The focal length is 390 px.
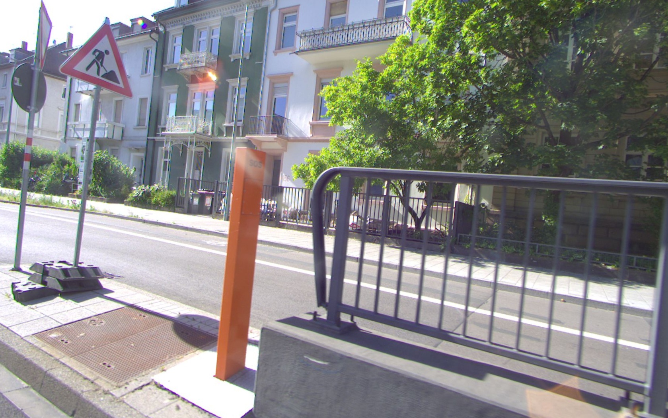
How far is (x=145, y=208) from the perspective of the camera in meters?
19.1

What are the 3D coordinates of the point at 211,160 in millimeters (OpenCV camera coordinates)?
(-7409, -2797, 23647)

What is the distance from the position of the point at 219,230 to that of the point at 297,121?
947cm

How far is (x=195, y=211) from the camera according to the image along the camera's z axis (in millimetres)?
18271

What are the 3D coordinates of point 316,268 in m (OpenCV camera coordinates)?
(-0.37, 1.17, 8.09)

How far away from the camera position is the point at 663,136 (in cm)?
790

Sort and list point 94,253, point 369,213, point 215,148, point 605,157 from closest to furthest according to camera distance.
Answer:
point 369,213 → point 94,253 → point 605,157 → point 215,148

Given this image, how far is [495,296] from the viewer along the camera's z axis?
7.09 m

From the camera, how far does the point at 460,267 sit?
915 cm

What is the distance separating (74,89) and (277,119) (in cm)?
2193

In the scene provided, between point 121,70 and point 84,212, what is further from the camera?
point 84,212

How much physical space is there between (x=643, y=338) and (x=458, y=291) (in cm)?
261

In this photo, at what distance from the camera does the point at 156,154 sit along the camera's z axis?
2656 cm

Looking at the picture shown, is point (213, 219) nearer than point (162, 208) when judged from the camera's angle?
Yes

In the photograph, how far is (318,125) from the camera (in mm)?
19665

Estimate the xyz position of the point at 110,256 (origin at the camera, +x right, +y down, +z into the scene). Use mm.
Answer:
(-4097, 828, 7171)

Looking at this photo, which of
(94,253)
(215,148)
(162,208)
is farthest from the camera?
(215,148)

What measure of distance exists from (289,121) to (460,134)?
34.2 ft

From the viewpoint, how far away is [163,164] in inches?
946

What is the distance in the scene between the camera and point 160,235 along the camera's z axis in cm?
1060

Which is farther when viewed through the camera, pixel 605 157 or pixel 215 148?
pixel 215 148

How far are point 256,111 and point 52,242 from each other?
1514 centimetres

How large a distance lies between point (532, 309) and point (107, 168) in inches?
914
